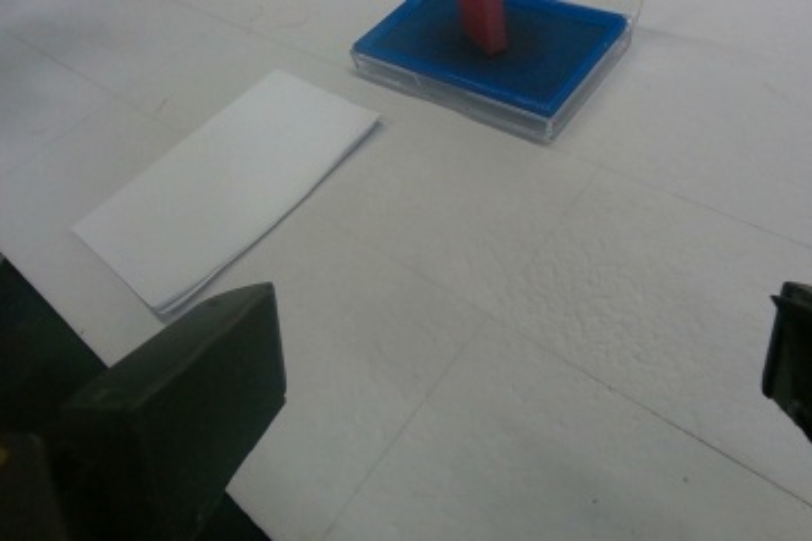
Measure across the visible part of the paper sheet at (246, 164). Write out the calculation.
Real size ~ 14.6 cm
Endpoints: (118, 274), (329, 94)
Apparent size = sqrt((329 - 118)**2 + (274 - 94)**2) = 277 px
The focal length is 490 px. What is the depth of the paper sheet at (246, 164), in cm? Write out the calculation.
Depth = focal length * real size / apparent size = 490 * 14.6 / 277 = 25.8 cm
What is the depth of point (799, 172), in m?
0.22
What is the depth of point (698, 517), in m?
0.15
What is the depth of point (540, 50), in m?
0.26
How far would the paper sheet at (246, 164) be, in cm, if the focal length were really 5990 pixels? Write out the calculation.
Depth = focal length * real size / apparent size = 5990 * 14.6 / 277 = 315.7 cm
